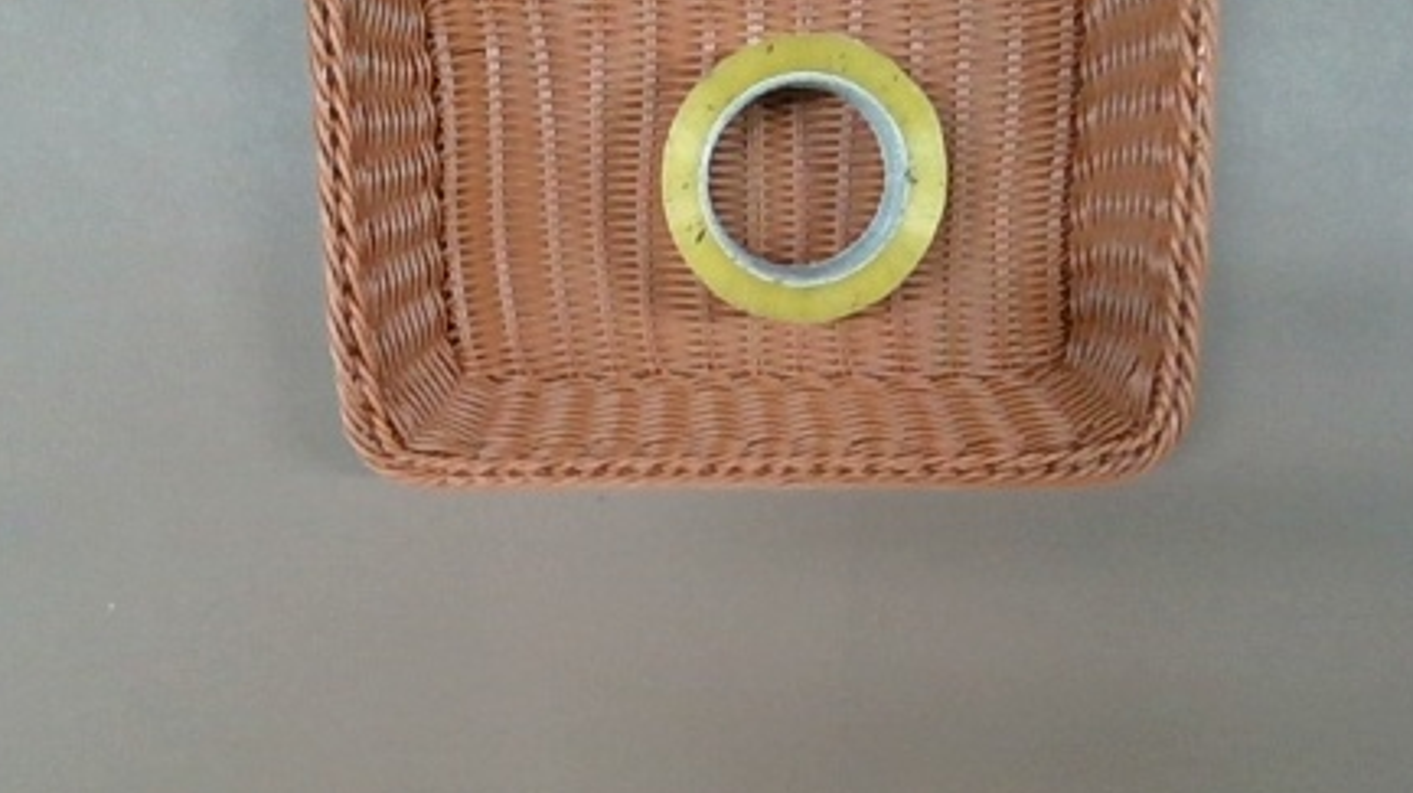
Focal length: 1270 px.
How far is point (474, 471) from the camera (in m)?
0.520
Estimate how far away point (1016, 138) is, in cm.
54.3
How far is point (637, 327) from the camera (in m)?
0.563
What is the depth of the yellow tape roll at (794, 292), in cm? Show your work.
Real span: about 11.2 cm
Edges: (806, 34), (806, 321)
Span in pixels = 321 - 34 = 287 px
Depth = focal length * real span / span in pixels = 1270 * 11.2 / 287 = 49.6 cm
